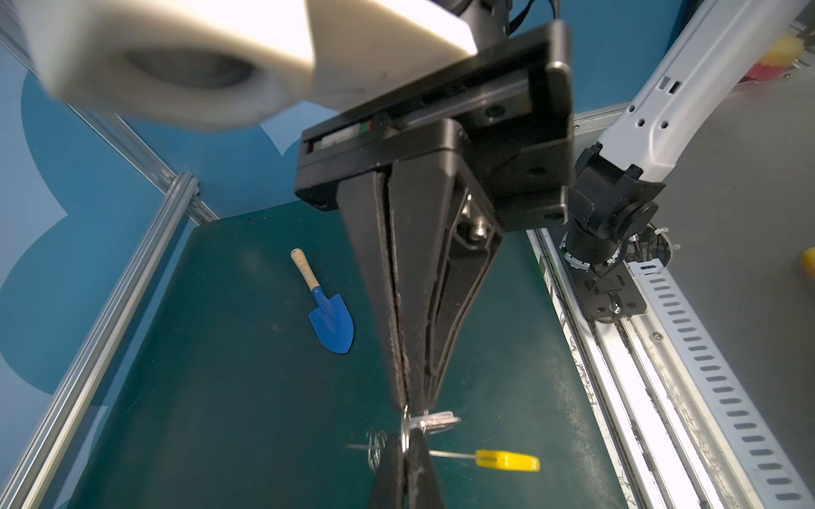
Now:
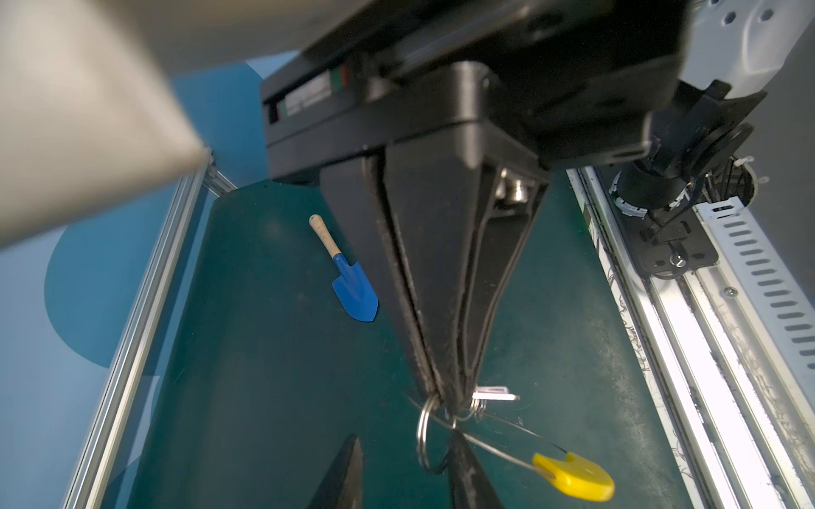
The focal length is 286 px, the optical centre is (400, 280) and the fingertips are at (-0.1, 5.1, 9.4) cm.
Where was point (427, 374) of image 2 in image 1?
[398, 361]
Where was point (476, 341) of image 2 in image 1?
[442, 344]
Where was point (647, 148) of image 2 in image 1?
[565, 210]
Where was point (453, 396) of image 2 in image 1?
[417, 388]
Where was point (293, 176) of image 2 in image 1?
[312, 190]
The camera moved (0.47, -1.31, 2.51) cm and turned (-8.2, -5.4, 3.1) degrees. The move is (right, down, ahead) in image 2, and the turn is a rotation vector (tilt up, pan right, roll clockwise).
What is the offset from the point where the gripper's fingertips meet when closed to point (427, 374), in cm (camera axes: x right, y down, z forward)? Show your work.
Same point in image 1: (398, 361)
Lens distortion: small
Corrected for the turn = (398, 361) rotated by (8.2, 5.4, -3.1) degrees = (428, 318)
Shift in y = 318 − 374 = -56 px
Pixels from centre = 318 − 280 = 38 px
Depth = (focal length × move down − pixels from centre × move ahead) ÷ shift = (286 × (-1.31) − 38 × 2.51) ÷ (-56) = (-374.66 − 95.38) ÷ (-56) = -470.04 ÷ (-56) = 8.4 cm
Right of the camera ≈ 0.8 cm
Down from the camera ≈ 2.6 cm
From the fingertips = (right, down, depth) − fingertips = (0.8, 2.6, 8.4) − (-0.1, 5.1, 9.4) = (0.9, -2.5, -1.0) cm
Between the fingers? no
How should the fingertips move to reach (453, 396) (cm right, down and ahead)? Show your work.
Same point in image 1: (417, 388)
Lens distortion: small
Corrected for the turn = (417, 388) rotated by (8.2, 5.4, -3.1) degrees = (448, 342)
Shift in y = 342 − 396 = -54 px
Pixels from centre = 342 − 280 = 62 px
Depth = (focal length × move down − pixels from centre × move ahead) ÷ shift = (286 × (-1.31) − 62 × 2.51) ÷ (-54) = (-374.66 − 155.62) ÷ (-54) = -530.28 ÷ (-54) = 9.8 cm
Right of the camera ≈ 1.8 cm
Down from the camera ≈ 3.7 cm
From the fingertips = (right, down, depth) − fingertips = (1.8, 3.7, 9.8) − (-0.1, 5.1, 9.4) = (1.9, -1.4, 0.4) cm
Between the fingers? maybe
